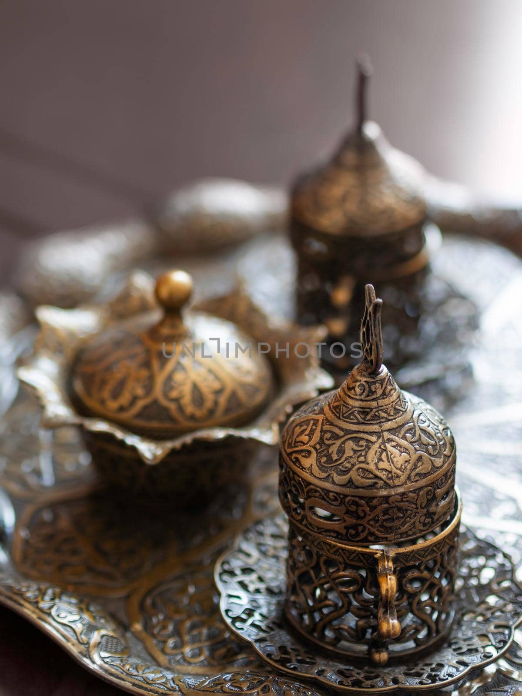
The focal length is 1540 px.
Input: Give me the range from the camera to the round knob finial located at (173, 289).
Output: Roughly 59.9 cm.
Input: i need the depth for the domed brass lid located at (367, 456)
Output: Roughly 50.7 cm.
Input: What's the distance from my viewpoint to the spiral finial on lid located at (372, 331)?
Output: Roughly 50.6 cm.
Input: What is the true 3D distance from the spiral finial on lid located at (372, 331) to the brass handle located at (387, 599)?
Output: Roughly 8.8 cm.
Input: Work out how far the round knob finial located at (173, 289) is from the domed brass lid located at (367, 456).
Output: Roughly 12.9 cm.
